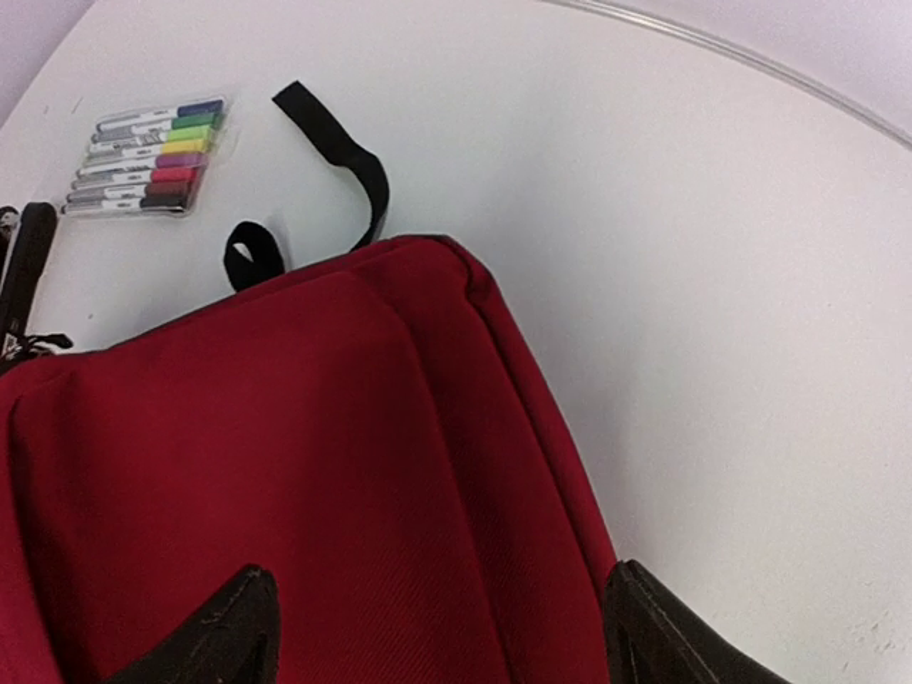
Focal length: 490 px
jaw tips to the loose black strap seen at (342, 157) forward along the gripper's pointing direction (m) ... 0.274
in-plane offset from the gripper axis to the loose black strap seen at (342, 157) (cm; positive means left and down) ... (+7.1, -6.1)
